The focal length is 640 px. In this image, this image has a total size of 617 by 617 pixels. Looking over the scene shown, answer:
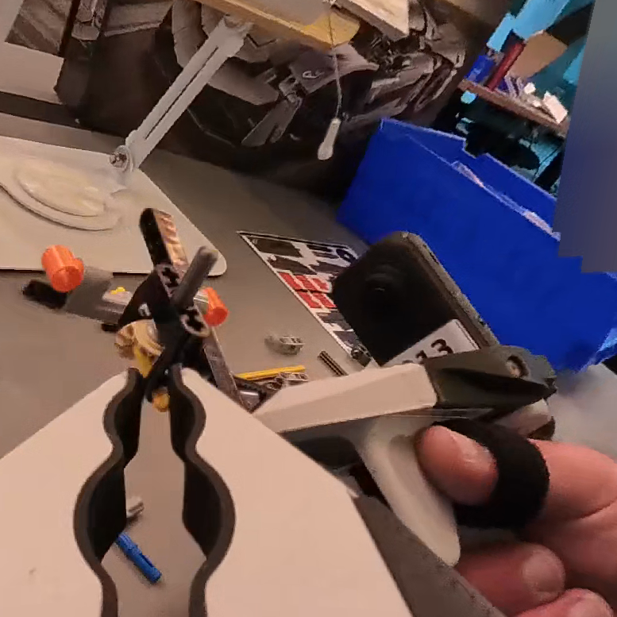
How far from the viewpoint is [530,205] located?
2.766 ft

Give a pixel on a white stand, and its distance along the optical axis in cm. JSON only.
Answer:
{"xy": [38, 192], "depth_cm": 41.7}

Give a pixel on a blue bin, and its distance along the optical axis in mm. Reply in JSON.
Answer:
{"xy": [468, 225], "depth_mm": 663}

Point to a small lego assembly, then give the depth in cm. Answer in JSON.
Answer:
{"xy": [166, 320], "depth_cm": 14.7}

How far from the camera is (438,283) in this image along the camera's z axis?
30.1 centimetres

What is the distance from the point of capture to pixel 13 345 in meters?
0.295

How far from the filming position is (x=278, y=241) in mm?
598

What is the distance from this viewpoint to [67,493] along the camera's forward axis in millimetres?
86

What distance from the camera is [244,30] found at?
437 millimetres
